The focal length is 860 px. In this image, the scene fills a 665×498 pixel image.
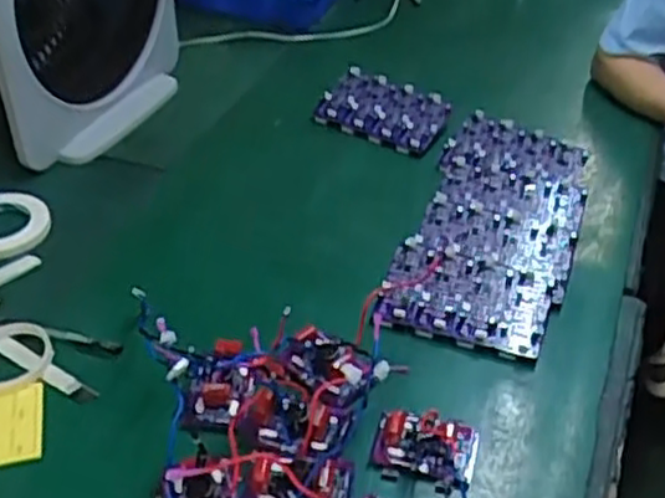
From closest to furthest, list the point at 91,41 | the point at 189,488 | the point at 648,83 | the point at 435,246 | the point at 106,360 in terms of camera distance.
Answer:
the point at 189,488, the point at 106,360, the point at 435,246, the point at 91,41, the point at 648,83

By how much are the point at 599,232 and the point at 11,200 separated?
771mm

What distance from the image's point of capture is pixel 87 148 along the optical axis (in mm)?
1245

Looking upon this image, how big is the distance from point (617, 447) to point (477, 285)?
9.42 inches

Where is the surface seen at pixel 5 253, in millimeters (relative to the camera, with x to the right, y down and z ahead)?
(-406, 6, 1087)

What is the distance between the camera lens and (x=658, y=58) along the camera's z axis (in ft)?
4.480

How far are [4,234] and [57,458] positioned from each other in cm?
37.5

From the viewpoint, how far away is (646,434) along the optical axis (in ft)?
5.527

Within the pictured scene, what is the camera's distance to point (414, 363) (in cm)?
92.8

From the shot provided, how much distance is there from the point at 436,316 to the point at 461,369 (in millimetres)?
71

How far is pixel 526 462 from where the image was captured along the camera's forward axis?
0.838 meters

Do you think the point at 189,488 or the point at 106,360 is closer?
the point at 189,488

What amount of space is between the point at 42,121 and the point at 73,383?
427 mm

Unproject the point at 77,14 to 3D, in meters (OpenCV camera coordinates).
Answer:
(-0.335, -0.309, 1.142)

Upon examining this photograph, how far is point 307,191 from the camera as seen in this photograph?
127.2 cm

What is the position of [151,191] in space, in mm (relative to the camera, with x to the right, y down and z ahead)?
(-261, -82, 1246)

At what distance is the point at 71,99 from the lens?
119.5 cm

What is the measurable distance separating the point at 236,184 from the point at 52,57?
0.993 ft

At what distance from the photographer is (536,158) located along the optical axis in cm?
121.1

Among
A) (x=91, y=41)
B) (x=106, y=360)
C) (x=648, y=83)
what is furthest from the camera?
(x=648, y=83)

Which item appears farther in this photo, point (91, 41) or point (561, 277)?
point (91, 41)

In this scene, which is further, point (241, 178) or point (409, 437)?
point (241, 178)

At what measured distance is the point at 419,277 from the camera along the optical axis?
998 millimetres
